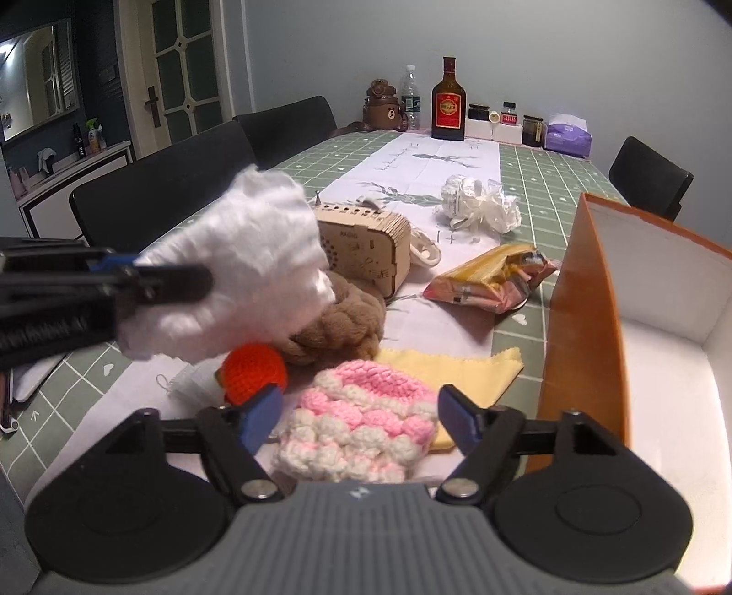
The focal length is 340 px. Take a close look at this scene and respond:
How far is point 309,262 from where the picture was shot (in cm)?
17.0

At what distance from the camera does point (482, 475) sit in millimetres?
62

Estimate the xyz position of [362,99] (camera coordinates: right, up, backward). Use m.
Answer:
(0.004, 0.728, -1.041)

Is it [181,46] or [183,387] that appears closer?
[183,387]

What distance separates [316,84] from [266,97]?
231mm

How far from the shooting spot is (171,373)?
0.261 metres

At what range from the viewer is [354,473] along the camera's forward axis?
152 millimetres

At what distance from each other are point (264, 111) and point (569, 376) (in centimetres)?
86.1

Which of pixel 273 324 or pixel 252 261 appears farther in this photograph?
pixel 273 324

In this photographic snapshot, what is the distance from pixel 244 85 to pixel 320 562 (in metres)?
1.512

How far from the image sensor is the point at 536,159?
0.753 meters

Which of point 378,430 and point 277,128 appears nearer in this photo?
point 378,430

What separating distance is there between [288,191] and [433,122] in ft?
2.876

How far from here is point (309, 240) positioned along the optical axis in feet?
0.548

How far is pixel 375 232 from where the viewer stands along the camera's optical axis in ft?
0.925

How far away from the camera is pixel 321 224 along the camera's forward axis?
30.2 centimetres

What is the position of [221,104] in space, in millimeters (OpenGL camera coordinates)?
(-608, 889, -1218)
